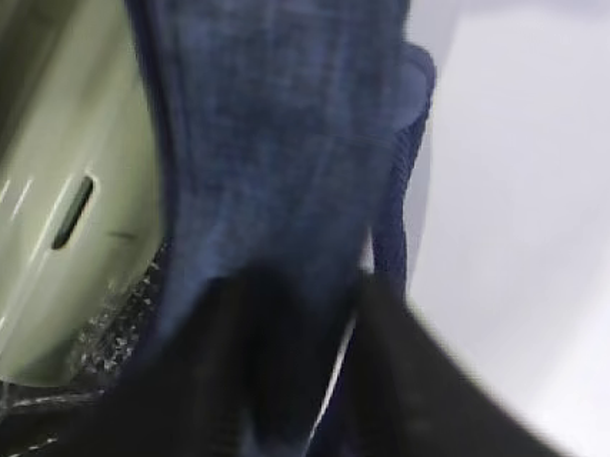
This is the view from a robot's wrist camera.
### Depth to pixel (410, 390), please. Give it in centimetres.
Pixel (410, 390) sits about 8.4 cm away.

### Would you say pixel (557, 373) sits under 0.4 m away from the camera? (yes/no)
yes

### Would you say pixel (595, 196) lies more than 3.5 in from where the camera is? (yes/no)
yes

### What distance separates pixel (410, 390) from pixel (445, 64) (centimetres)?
Best guess: 16.6 cm.

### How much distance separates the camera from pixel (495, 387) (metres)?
It's 0.224 m away.

